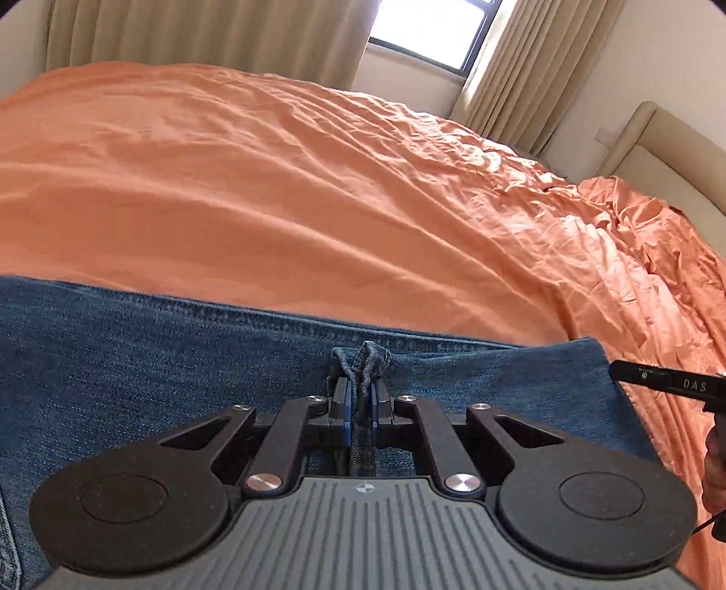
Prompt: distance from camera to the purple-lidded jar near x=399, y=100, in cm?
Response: Not visible.

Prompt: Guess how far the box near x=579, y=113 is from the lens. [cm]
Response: Not in this picture.

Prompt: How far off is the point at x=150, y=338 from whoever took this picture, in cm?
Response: 13.9 cm.

